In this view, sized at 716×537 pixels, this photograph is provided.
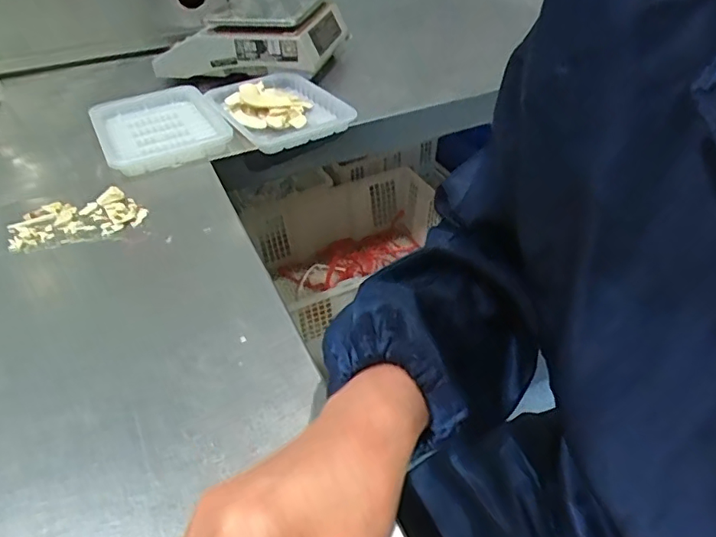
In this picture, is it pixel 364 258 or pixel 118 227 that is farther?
pixel 364 258

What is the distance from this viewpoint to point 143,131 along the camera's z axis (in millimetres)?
627

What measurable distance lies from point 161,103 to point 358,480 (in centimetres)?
58.1

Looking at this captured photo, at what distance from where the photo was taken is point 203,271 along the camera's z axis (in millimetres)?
470

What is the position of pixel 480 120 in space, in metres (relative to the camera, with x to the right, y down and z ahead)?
(0.167, -0.201, 0.732)

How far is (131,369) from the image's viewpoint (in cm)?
37.4

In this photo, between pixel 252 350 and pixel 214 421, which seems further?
pixel 252 350

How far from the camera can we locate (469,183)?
1.055ft

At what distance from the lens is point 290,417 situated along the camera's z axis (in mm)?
344

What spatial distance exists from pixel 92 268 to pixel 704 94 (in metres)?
0.444

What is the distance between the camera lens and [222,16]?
0.702 m

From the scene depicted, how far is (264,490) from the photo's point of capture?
203 mm

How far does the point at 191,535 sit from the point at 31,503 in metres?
0.155

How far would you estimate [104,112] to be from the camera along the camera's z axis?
0.642 m

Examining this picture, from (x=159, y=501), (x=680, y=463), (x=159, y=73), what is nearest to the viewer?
(x=680, y=463)

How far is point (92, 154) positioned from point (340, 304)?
57.3cm

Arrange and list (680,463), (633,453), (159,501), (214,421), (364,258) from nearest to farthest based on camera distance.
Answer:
1. (680,463)
2. (633,453)
3. (159,501)
4. (214,421)
5. (364,258)

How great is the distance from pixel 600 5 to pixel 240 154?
0.470 metres

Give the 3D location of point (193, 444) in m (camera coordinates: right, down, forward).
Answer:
(-0.100, 0.107, 0.327)

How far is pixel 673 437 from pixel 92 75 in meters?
0.911

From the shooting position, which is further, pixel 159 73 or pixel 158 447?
pixel 159 73

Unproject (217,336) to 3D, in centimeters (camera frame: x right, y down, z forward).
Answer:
(-10.3, 5.0, 39.5)

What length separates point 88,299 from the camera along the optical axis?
1.408ft
